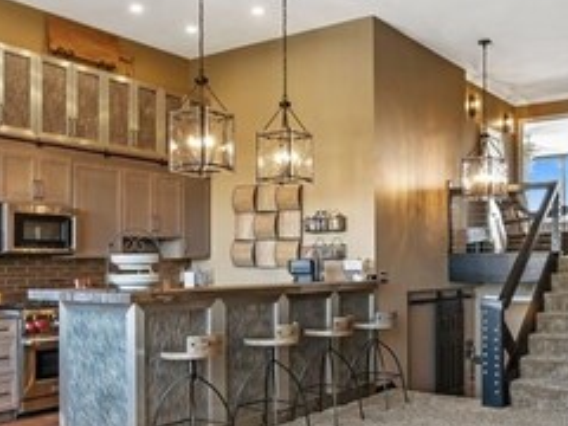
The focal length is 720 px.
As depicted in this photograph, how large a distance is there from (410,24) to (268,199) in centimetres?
233

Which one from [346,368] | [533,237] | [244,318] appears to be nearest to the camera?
[244,318]

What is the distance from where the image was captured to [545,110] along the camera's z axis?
10914 millimetres

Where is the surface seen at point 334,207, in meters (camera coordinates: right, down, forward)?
(0.52, -0.04, 7.39)

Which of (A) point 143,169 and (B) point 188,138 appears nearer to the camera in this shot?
(B) point 188,138

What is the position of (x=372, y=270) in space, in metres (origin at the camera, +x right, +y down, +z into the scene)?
(0.88, 0.59, 7.06)

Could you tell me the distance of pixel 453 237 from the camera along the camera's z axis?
8.79 m

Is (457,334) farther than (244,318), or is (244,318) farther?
(457,334)

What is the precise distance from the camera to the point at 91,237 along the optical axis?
7.06 m

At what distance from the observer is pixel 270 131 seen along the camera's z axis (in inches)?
302

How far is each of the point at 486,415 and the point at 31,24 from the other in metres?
5.50

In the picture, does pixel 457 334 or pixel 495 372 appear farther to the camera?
pixel 457 334

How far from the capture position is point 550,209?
8892 millimetres

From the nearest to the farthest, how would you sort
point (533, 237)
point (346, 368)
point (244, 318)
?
point (244, 318) < point (346, 368) < point (533, 237)

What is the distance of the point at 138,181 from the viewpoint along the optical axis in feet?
24.7

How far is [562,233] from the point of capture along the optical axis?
9762 millimetres

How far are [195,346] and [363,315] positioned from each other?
271cm

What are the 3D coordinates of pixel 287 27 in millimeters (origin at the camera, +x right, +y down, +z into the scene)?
(38, -1892, 7518)

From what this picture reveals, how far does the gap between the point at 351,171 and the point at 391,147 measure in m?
0.53

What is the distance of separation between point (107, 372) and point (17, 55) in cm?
327

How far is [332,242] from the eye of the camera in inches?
290

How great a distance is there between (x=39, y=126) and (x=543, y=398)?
16.8 ft

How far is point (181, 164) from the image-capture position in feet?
18.3
